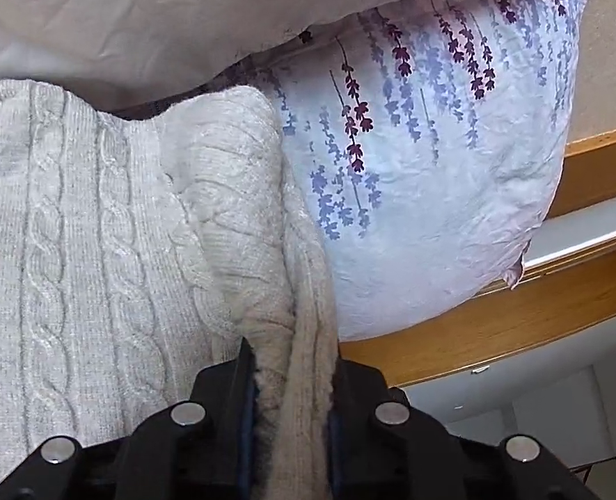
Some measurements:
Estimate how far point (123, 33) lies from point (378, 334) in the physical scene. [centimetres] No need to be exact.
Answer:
41
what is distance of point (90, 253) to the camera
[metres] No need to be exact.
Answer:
0.12
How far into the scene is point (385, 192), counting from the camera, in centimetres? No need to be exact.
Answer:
29
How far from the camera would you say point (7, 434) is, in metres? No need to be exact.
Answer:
0.08
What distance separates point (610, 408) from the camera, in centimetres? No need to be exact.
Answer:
313
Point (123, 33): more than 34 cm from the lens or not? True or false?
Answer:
False
